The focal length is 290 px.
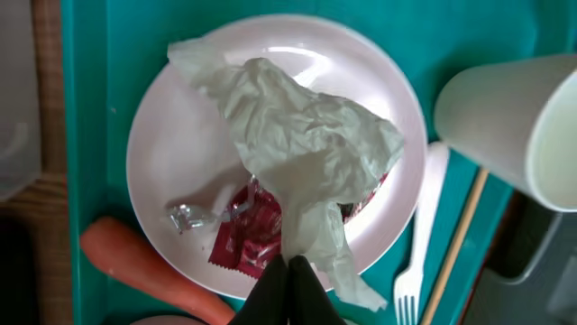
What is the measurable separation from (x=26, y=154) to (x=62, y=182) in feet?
0.081

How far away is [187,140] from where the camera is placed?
0.183 meters

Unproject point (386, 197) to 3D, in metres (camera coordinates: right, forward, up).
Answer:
(0.071, 0.213, -0.024)

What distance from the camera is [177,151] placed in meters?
0.184

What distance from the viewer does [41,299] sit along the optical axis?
209 millimetres

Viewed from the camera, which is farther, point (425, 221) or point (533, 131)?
point (425, 221)

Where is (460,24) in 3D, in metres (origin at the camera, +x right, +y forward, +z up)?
(0.112, 0.189, 0.091)

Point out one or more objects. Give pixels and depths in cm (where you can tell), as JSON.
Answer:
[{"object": "plate", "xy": [171, 135], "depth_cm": 17.9}, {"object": "white napkin", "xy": [306, 154]}, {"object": "teal tray", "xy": [90, 90], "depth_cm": 16.3}]

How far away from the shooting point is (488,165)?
16.2cm

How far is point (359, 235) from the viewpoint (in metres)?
0.222

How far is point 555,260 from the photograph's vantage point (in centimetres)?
21.2

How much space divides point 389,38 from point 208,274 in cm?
19.8

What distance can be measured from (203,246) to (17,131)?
0.130 meters

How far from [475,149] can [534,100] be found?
4.4 centimetres

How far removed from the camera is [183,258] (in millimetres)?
195

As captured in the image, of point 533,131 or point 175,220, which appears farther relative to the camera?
point 175,220

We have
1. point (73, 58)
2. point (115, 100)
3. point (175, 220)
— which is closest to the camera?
point (73, 58)

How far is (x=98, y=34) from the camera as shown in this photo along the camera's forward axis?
0.158 metres
